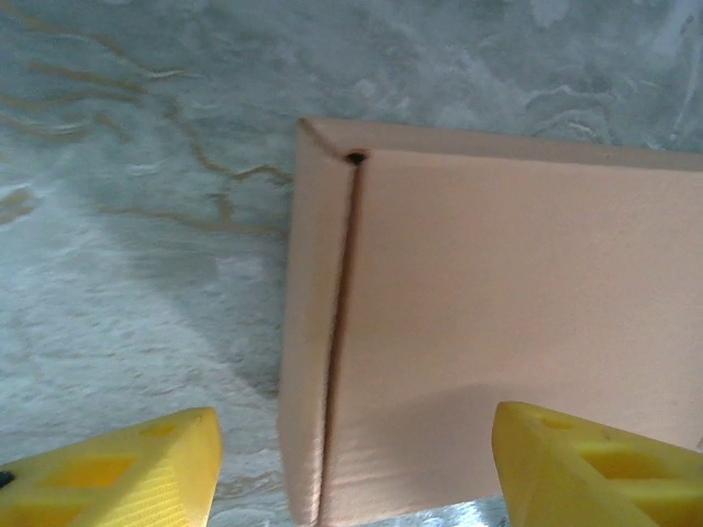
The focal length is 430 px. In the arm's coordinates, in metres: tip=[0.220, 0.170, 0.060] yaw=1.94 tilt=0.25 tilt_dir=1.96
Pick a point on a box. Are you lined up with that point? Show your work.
Box: at (472, 271)
Spot straight below the gripper: (354, 416)
Error right in the picture ≈ 0.027 m
Error up in the picture ≈ 0.031 m
Picture right, in the arm's axes = (cos(yaw), sin(yaw)) = (cos(1.94), sin(1.94)) = (-0.361, 0.933)
Picture up, in the arm's axes = (-sin(yaw), cos(yaw)) = (-0.933, -0.361)
Move = error right × picture right + error up × picture up = 0.027 × (-0.361, 0.933) + 0.031 × (-0.933, -0.361) = (-0.039, 0.014) m
New position = tip + move = (0.220, 0.170) + (-0.039, 0.014) = (0.181, 0.184) m
Length of the move = √((-0.039)² + 0.014²) = 0.041 m
Lined up (within 0.02 m)? 0.041 ≥ 0.02, so no
